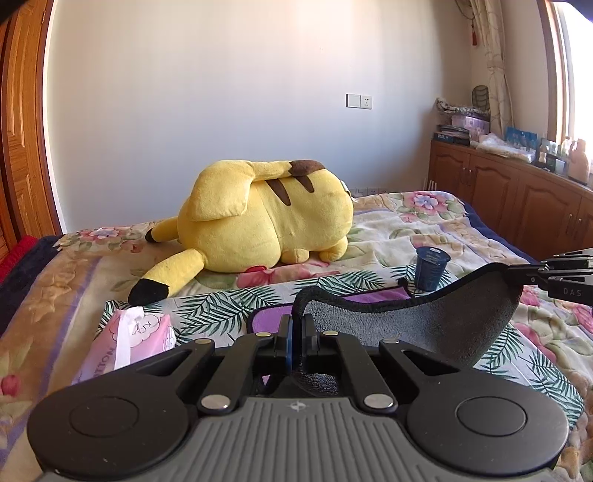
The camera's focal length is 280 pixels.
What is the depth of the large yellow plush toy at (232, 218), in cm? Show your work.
Real size ~ 22.7 cm
Opposite edges: (219, 161), (244, 271)
Size in pixels = sqrt((244 - 219)**2 + (271 - 161)**2) = 113 px
Depth = focal length * real size / size in pixels = 280 * 22.7 / 113 = 56.2 cm
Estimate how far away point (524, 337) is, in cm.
33.9
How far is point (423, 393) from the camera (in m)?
0.060
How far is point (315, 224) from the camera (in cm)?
57.6
